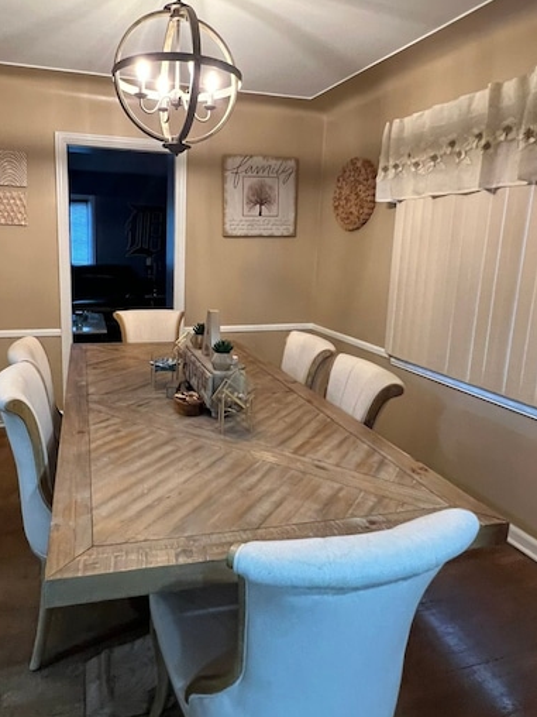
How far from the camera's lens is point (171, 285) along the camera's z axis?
388cm

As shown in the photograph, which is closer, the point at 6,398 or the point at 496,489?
the point at 6,398

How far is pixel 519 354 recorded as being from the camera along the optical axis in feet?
7.90

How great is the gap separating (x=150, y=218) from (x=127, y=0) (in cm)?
449

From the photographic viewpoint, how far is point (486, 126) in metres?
2.41

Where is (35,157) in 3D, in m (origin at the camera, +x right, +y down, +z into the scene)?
(-1.64, -1.41, 3.10)

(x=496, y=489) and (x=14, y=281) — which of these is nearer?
(x=496, y=489)

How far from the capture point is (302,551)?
2.46 ft

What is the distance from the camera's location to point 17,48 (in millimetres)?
2512

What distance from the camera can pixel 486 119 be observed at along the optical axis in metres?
2.41

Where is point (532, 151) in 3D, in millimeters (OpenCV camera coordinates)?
(1141, -921, 2228)

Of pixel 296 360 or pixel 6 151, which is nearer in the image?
pixel 296 360

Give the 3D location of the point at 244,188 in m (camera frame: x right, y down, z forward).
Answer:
(-0.21, -1.37, 3.76)

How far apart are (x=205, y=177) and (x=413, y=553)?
342 centimetres

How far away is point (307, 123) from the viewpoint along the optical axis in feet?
12.7

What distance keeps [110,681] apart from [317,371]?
146 centimetres

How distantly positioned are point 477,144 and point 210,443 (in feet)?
6.71

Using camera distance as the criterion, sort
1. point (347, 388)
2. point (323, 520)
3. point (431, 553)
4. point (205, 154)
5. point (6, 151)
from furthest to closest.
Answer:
point (205, 154)
point (6, 151)
point (347, 388)
point (323, 520)
point (431, 553)

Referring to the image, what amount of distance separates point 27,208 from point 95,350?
139cm

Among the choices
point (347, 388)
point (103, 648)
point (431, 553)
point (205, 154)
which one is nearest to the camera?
point (431, 553)

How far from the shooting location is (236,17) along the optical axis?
7.36 ft

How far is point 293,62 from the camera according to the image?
284 centimetres

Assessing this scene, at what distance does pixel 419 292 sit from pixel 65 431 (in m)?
2.21
